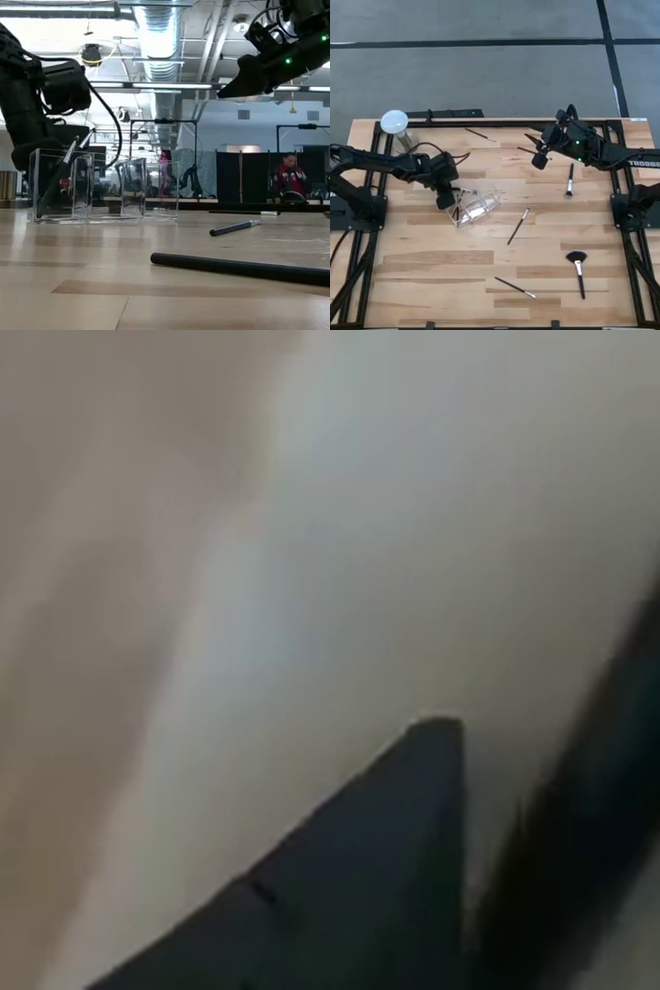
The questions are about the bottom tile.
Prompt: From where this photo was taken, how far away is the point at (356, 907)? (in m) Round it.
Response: About 0.07 m.

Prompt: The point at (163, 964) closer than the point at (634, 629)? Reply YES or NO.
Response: YES.

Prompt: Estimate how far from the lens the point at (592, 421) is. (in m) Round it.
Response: About 0.11 m.

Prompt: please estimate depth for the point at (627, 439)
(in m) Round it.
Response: About 0.11 m.

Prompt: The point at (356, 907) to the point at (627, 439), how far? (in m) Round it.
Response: About 0.05 m.

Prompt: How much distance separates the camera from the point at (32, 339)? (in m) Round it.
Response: About 0.11 m.

